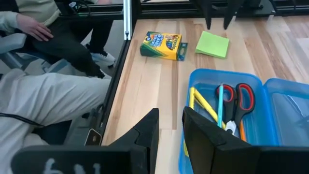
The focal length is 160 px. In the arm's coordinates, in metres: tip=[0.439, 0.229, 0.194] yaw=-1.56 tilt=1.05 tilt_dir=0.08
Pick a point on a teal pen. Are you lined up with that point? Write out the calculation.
Teal pen: at (220, 104)
Spot straight below the gripper: (177, 172)
Error right in the picture ≈ 0.093 m
Error up in the picture ≈ 0.113 m
Picture right, in the arm's axes = (cos(yaw), sin(yaw)) = (cos(-1.56), sin(-1.56)) = (0.011, -1.000)
Picture up, in the arm's axes = (-sin(yaw), cos(yaw)) = (1.000, 0.011)
Move = error right × picture right + error up × picture up = 0.093 × (0.011, -1.000) + 0.113 × (1.000, 0.011) = (0.114, -0.092) m
New position = tip + move = (0.439, 0.229) + (0.114, -0.092) = (0.553, 0.137) m
Length of the move = √(0.114² + (-0.092)²) = 0.146 m
Lined up (within 0.02 m)? 0.146 ≥ 0.02, so no
